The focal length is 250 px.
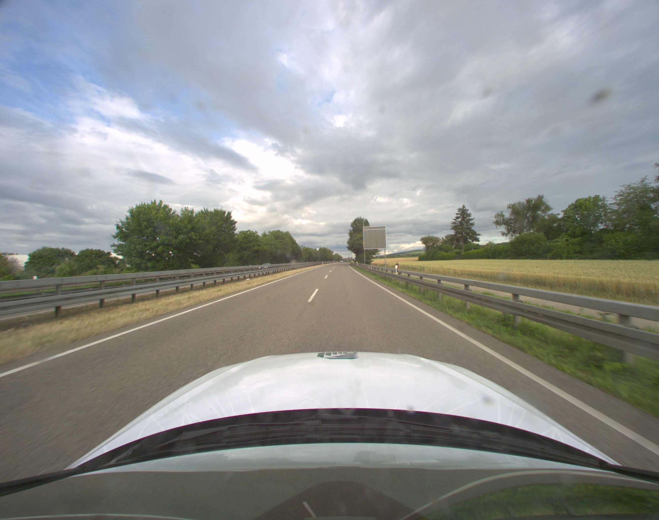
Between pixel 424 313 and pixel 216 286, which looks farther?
pixel 216 286

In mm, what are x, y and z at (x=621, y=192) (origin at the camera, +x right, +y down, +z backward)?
(43555, -9897, -37360)

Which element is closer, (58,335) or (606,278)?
(58,335)

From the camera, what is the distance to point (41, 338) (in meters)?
4.84

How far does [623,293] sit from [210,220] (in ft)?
142

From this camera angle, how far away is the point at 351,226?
6812 cm

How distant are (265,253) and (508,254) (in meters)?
58.8

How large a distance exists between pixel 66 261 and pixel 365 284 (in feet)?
306

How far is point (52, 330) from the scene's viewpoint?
5271mm

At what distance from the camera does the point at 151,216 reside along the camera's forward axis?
27669 mm

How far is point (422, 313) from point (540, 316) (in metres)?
2.81

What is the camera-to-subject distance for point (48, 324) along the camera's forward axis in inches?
242

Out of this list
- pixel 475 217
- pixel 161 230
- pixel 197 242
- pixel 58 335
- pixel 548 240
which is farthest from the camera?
pixel 475 217

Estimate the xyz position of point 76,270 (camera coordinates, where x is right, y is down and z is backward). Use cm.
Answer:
(-7914, 353, -7578)

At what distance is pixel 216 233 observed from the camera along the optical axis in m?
38.3

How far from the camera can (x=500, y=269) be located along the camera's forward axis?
76.7ft

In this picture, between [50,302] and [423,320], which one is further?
[50,302]

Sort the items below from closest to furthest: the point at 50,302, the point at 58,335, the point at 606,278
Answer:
the point at 58,335 → the point at 50,302 → the point at 606,278

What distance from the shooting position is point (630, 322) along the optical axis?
3327 millimetres

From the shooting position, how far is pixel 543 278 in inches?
642

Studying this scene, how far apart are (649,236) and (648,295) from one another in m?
39.2

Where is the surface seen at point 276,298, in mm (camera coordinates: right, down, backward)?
(-2307, 1584, -9846)

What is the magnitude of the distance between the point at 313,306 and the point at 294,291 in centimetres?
410
